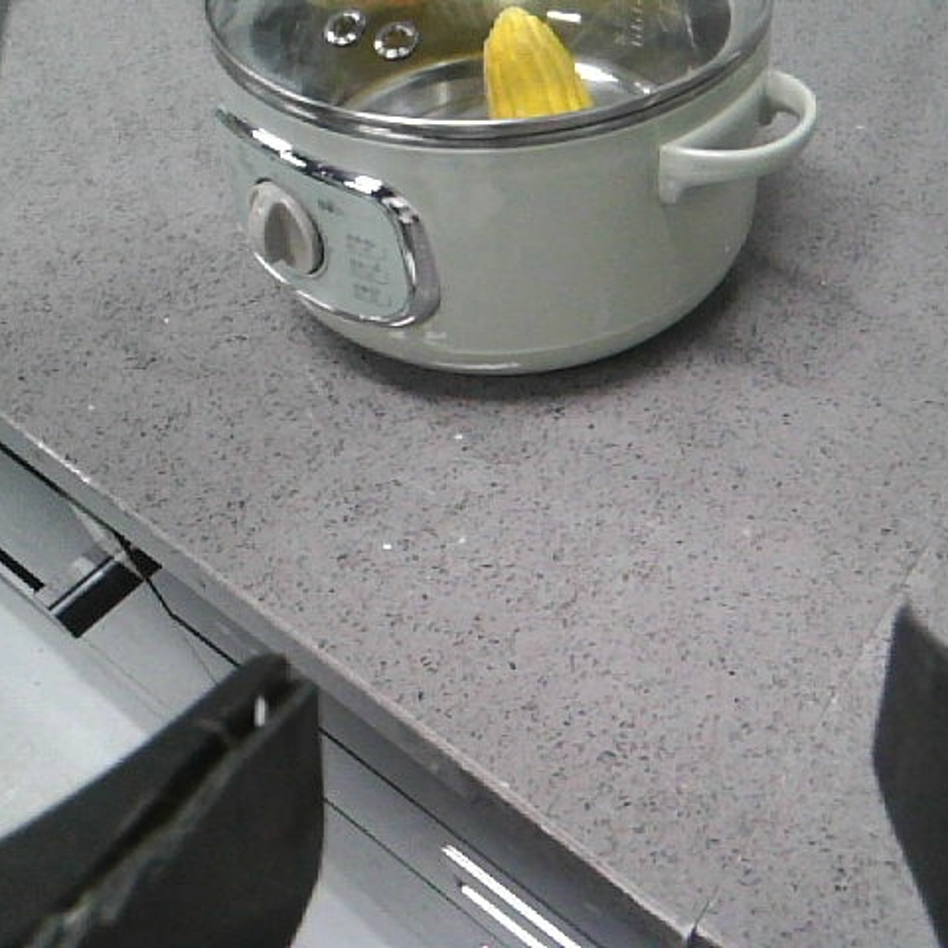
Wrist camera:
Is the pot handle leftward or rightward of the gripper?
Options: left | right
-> right
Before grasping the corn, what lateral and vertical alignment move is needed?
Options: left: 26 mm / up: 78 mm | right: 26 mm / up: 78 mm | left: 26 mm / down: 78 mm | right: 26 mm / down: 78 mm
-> left: 26 mm / up: 78 mm
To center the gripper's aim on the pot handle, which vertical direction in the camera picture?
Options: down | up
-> up
